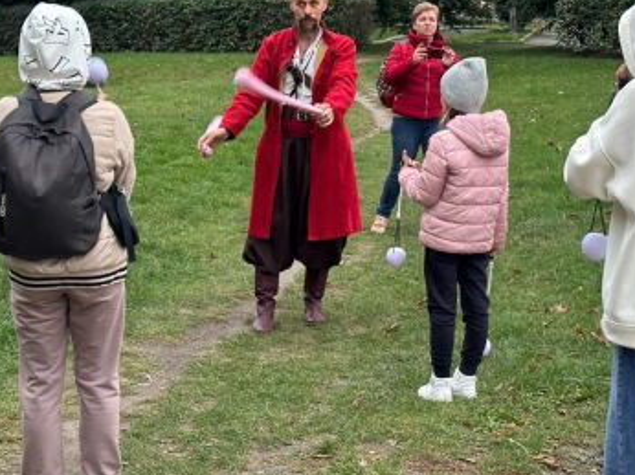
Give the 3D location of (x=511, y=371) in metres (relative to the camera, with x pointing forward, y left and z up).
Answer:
(6.91, -1.12, -0.77)

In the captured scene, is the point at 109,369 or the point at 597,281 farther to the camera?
the point at 597,281

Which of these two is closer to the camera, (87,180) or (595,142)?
(595,142)

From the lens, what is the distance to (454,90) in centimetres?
601

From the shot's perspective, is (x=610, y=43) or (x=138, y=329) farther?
(x=610, y=43)

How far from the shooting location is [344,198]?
7.67m

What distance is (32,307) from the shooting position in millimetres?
4663

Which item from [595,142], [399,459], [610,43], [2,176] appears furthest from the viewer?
[610,43]

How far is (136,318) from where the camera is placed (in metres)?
8.25

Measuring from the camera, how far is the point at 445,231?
6105 millimetres

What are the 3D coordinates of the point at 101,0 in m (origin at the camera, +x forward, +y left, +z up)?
(35.87, 6.35, 6.99)

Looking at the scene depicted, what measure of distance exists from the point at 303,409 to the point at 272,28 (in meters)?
26.0

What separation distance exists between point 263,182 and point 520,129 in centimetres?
1007

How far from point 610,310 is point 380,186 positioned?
9798 millimetres

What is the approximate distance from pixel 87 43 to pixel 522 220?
7363mm

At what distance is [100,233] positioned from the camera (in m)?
4.55

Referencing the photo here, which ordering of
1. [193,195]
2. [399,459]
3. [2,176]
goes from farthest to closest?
[193,195]
[399,459]
[2,176]

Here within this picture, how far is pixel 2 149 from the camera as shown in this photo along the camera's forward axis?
4.40 m

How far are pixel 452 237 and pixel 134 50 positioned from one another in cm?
3013

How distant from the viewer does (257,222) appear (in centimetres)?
773

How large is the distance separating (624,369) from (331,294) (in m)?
5.28

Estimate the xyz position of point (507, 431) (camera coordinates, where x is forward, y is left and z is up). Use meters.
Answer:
(5.87, -0.93, -0.95)

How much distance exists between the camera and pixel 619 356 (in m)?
3.81
